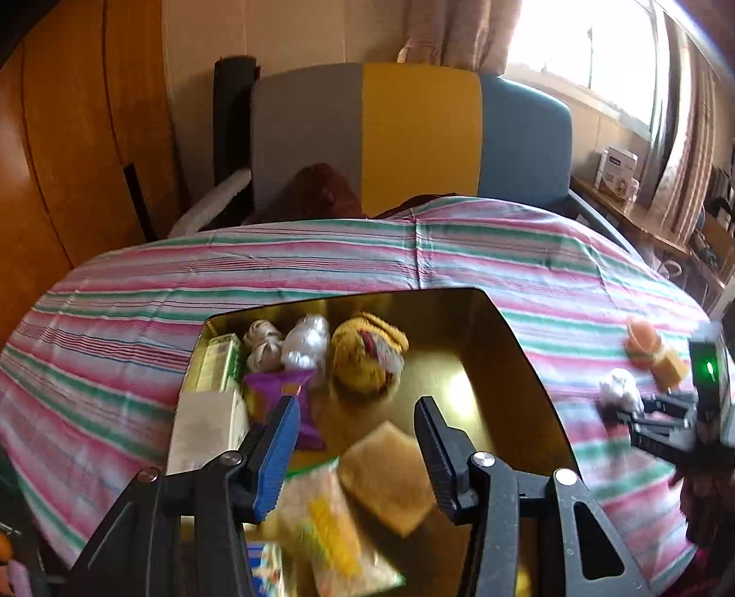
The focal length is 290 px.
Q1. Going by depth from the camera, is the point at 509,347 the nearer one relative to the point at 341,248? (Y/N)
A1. Y

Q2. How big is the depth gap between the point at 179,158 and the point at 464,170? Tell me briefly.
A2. Estimated 21.0 cm.

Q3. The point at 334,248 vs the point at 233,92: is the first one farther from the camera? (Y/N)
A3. N

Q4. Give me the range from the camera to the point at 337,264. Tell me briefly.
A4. 39.3 cm.

